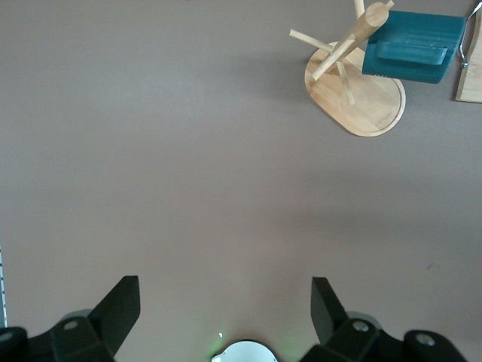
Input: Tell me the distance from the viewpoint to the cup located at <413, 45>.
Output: About 336 millimeters.
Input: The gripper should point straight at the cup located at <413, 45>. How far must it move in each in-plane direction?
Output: 207 millimeters to the right, then 207 millimeters up.
